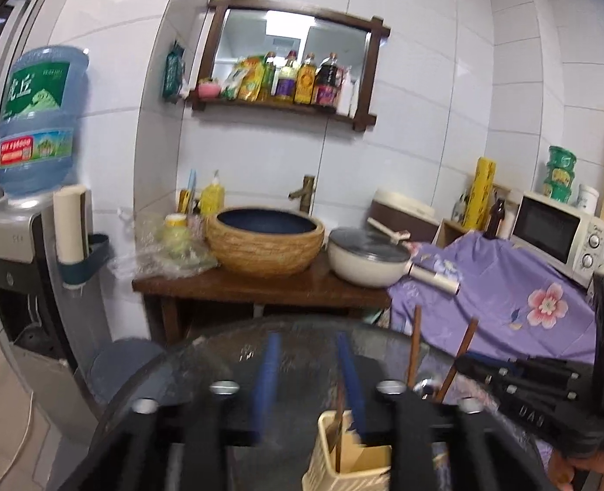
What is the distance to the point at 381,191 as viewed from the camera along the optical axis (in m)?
1.044

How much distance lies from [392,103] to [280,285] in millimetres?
933

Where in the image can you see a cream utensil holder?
(345,471)

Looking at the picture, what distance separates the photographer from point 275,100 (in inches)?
35.71

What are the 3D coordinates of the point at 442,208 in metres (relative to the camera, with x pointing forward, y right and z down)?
(1.257, 0.727, -0.205)

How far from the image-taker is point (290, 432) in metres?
0.334

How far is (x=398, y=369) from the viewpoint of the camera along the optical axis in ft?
1.635

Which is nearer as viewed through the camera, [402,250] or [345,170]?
[402,250]

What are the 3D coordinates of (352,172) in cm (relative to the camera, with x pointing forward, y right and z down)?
(113.2, 21.7, -32.3)

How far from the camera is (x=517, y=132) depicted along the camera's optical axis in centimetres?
92.3

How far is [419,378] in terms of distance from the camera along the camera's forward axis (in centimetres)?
47.4

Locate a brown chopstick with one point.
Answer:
(340,410)

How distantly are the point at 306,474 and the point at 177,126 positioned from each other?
3.700 ft

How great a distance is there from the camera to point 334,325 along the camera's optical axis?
2.075ft

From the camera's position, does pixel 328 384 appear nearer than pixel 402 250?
Yes

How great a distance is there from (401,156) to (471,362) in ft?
3.727

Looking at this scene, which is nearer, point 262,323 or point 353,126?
point 262,323

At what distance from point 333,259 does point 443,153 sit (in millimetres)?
843

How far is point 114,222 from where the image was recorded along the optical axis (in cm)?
65.5
